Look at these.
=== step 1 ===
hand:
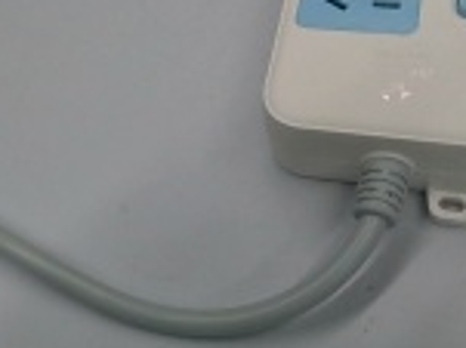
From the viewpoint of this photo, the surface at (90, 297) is 19 centimetres away.
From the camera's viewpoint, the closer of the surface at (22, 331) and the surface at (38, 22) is the surface at (22, 331).
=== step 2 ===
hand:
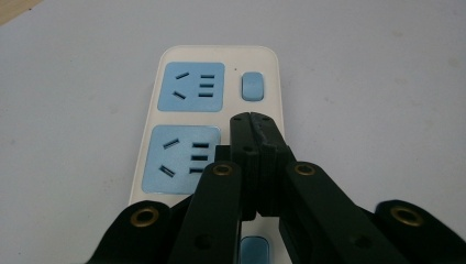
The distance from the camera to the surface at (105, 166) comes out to 14 centimetres.
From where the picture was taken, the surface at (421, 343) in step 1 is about 17 centimetres away.
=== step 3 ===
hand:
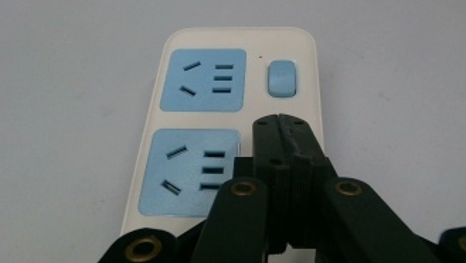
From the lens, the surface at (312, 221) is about 8 centimetres away.
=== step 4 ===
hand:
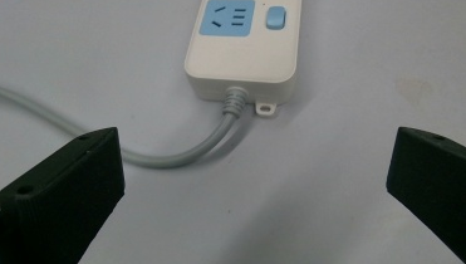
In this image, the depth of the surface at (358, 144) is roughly 17 centimetres.
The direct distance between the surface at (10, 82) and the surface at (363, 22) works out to 28 centimetres.
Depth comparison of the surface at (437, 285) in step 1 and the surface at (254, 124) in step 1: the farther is the surface at (254, 124) in step 1.
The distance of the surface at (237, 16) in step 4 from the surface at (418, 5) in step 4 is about 14 centimetres.
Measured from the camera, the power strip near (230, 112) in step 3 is 13 centimetres away.
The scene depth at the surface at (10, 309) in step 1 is 20 centimetres.
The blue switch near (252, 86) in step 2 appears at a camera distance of 13 centimetres.
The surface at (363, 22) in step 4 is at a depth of 20 centimetres.
